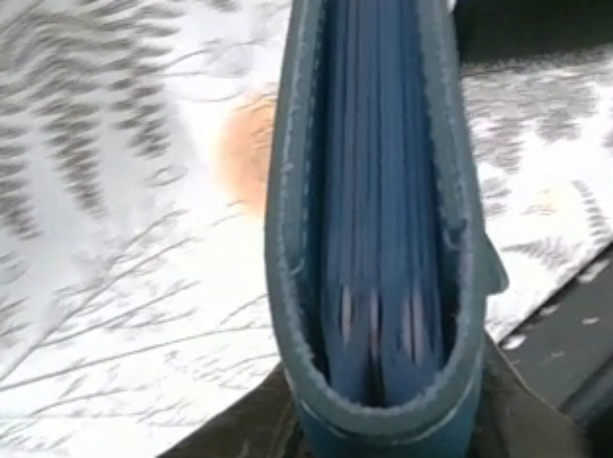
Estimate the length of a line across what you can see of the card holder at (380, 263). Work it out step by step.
True size ~ 2.0 cm
Edges: (268, 275), (484, 236)
Size in the image = sqrt((484 - 268)**2 + (275 - 236)**2) = 219 px
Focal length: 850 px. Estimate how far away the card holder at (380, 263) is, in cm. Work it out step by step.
Distance from the camera = focal length * true size / size in the image = 850 * 2.0 / 219 = 7.8 cm
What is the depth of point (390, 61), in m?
0.090
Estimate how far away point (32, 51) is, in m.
0.206
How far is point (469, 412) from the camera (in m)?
0.072
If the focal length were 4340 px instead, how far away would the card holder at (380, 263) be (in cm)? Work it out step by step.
Distance from the camera = focal length * true size / size in the image = 4340 * 2.0 / 219 = 39.6 cm
